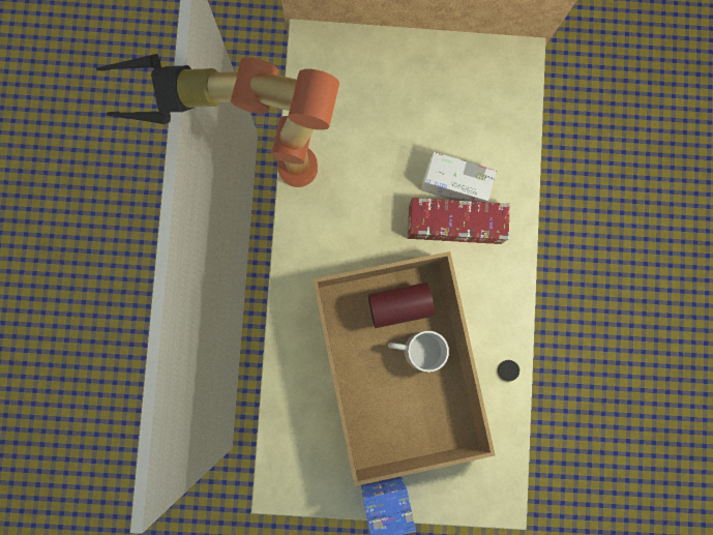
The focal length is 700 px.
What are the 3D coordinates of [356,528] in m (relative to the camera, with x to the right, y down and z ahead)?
(0.000, 0.830, 2.225)

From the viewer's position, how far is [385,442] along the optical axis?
4.520ft

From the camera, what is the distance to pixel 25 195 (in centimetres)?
232.0

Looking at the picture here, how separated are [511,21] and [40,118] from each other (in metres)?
1.65

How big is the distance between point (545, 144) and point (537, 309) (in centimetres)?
56.1

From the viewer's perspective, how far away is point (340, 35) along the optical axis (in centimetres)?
147.3

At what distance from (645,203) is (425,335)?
52.19 inches

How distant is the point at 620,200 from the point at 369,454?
1442mm

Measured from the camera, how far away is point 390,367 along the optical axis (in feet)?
4.58

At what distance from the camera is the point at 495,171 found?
1371 millimetres

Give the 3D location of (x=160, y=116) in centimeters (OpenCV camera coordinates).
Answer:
(-32.4, -25.0, 117.2)

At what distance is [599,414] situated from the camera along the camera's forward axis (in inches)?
89.96

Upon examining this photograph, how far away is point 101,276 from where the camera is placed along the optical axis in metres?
2.30

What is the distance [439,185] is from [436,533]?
133.0 centimetres

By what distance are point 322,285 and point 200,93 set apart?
1.444ft

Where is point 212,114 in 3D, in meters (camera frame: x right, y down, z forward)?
(-0.323, -0.344, 1.588)

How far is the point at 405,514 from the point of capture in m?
1.18

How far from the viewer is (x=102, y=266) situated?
230.0cm
